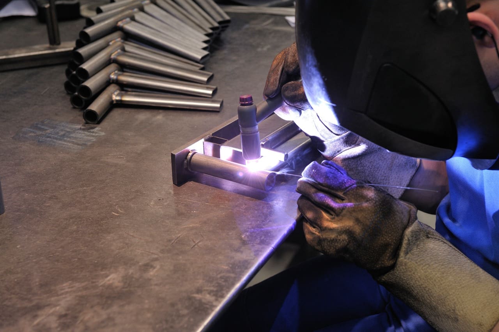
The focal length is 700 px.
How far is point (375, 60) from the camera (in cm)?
84.3
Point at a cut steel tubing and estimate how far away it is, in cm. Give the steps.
Pixel: (144, 100)
Endpoints: (90, 104), (222, 101)
Size in pixels = √((222 - 90)² + (104 - 101)²) = 132 px
Actual size ≈ 26.9 cm
Depth = focal length × actual size / size in pixels = 700 × 26.9 / 132 = 142.7 cm
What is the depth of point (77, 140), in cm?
128.4
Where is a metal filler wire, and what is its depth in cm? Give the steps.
Pixel: (372, 184)
Endpoints: (273, 172), (437, 191)
Size in pixels = √((437 - 273)² + (191 - 172)²) = 165 px
Actual size ≈ 28.6 cm
Depth = focal length × actual size / size in pixels = 700 × 28.6 / 165 = 121.3 cm
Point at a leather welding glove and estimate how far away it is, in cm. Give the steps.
Pixel: (333, 134)
Endpoints: (269, 73), (402, 191)
Size in pixels = √((402 - 269)² + (191 - 73)²) = 178 px
Actual size ≈ 29.9 cm
Depth = focal length × actual size / size in pixels = 700 × 29.9 / 178 = 117.6 cm
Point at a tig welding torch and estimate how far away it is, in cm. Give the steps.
Pixel: (252, 121)
Endpoints: (244, 159), (260, 101)
Size in pixels = √((260 - 244)² + (159 - 101)²) = 60 px
Actual size ≈ 9.2 cm
Depth = focal length × actual size / size in pixels = 700 × 9.2 / 60 = 107.3 cm
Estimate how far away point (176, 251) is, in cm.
98.4
